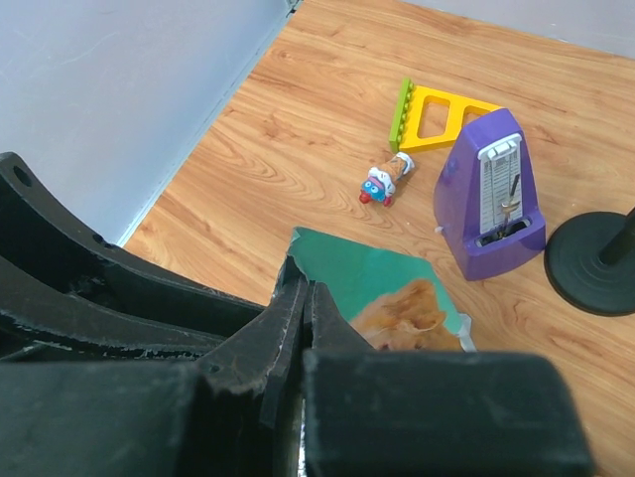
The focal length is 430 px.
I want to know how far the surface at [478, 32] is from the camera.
58.1 cm
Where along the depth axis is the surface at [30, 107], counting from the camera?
52.4 cm
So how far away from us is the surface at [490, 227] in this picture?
40.8 cm
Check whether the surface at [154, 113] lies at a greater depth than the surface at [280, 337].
yes
